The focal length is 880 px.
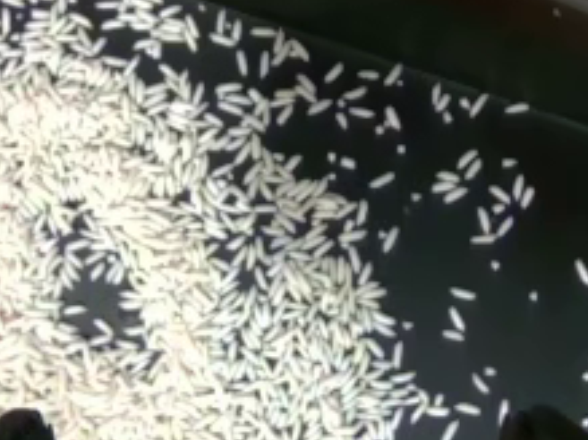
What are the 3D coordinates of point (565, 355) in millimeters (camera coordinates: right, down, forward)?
(70, 35, 232)

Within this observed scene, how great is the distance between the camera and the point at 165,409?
0.742 ft

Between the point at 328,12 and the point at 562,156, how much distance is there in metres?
0.072

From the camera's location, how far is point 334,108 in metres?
0.224

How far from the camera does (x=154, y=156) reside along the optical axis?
0.730 feet

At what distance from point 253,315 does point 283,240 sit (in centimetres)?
2.1

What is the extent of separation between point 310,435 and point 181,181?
7.3cm

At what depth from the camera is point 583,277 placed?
0.231 metres

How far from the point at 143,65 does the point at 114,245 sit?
47mm

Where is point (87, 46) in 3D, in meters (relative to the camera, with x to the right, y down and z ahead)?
(-0.053, -0.045, 0.220)

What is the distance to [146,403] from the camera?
22.6 centimetres

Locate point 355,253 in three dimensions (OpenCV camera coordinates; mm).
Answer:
(16, 8, 227)

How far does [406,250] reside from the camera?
0.228 metres

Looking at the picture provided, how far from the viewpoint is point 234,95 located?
0.731 feet

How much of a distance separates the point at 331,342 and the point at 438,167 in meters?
0.053

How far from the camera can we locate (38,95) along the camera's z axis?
0.220 meters

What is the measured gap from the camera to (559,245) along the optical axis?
23.0cm

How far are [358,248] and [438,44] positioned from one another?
5.6cm
